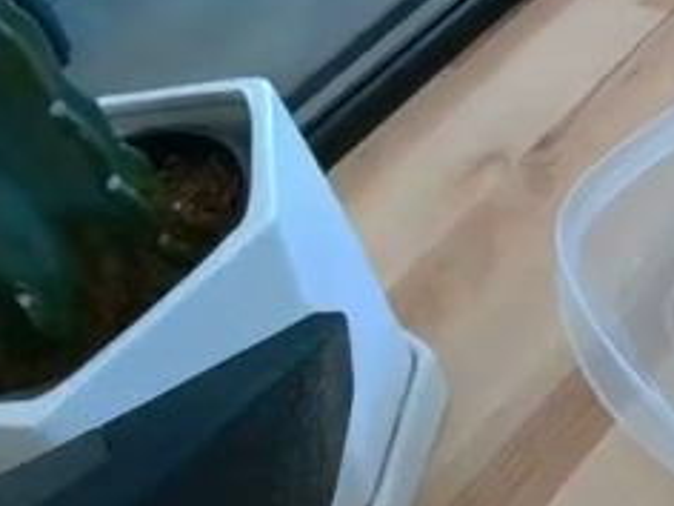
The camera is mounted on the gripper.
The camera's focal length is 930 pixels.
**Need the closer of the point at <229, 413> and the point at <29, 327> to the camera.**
the point at <229, 413>

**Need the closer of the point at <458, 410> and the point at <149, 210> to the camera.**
the point at <149, 210>

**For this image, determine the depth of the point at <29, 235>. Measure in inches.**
10.7 inches

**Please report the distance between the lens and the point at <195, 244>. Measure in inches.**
11.6 inches

